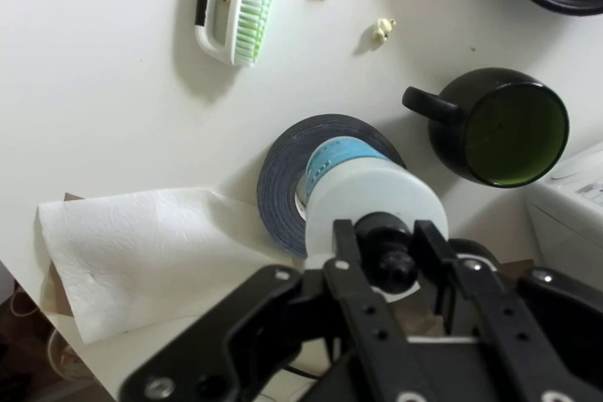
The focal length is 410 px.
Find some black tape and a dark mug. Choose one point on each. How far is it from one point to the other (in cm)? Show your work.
Black tape: at (281, 192), depth ≈ 41.5 cm
Dark mug: at (505, 128), depth ≈ 41.5 cm
Difference across the image ≈ 23.6 cm
Depth difference = 41.5 - 41.5 = 0.0 cm
Straight-line distance = sqrt(difference across the image^2 + depth difference^2) = sqrt(23.6^2 + 0.0^2) = 23.6 cm
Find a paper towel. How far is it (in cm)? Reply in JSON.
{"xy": [154, 251], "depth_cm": 46.0}
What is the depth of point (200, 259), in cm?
45.7
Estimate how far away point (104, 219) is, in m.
0.462
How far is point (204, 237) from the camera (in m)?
0.453
